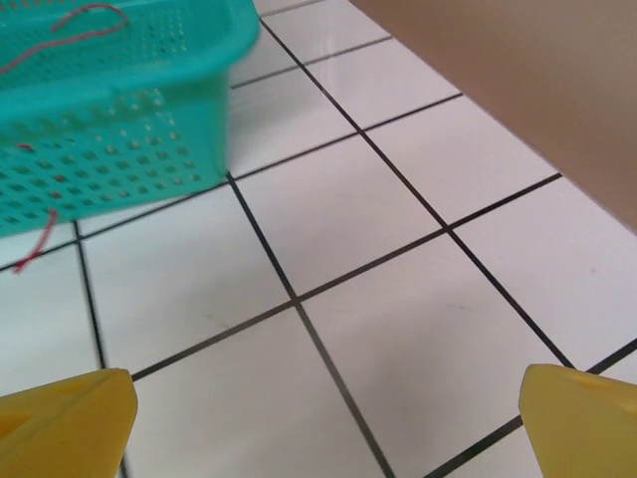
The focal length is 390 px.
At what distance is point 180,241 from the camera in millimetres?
235

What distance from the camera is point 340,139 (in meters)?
0.28

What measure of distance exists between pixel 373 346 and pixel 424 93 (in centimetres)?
21.4

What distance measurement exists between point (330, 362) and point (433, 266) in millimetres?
79

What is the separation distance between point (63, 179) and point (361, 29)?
29.8 centimetres

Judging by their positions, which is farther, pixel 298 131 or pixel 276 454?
pixel 298 131

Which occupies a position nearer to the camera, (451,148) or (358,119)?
(451,148)

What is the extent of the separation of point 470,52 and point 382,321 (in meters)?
0.27

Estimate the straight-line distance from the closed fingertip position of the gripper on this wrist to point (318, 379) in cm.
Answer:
9.8

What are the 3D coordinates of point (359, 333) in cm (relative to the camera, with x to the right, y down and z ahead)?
(2.1, 4.5, 19.8)

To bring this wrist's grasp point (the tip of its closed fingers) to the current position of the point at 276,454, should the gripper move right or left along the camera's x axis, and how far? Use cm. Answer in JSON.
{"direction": "left", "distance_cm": 2.0}

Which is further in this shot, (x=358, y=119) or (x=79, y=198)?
(x=358, y=119)

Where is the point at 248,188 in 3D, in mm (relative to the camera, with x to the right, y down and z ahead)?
(-46, -36, 257)

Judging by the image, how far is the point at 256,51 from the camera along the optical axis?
1.156ft

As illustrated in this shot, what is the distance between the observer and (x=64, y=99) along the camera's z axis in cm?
14.8

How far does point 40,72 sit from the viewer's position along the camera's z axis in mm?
338

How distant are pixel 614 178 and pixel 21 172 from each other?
0.34 metres

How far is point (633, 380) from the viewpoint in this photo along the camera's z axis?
18.1cm

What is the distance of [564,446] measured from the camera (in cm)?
7.8

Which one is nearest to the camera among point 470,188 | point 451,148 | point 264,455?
point 264,455

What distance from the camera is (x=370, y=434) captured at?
172mm

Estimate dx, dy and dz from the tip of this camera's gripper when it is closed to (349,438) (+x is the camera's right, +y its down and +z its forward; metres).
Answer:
(0.012, 0.051, 0.078)

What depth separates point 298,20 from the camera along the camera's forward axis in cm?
38.4

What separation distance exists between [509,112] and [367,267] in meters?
0.18

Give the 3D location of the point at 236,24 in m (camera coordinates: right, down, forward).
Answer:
(-0.035, -0.095, 0.169)

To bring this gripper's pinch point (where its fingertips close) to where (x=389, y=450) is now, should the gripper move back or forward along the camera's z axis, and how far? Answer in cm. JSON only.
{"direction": "forward", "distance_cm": 7.5}

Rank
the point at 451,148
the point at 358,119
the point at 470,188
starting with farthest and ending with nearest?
the point at 358,119 > the point at 451,148 > the point at 470,188
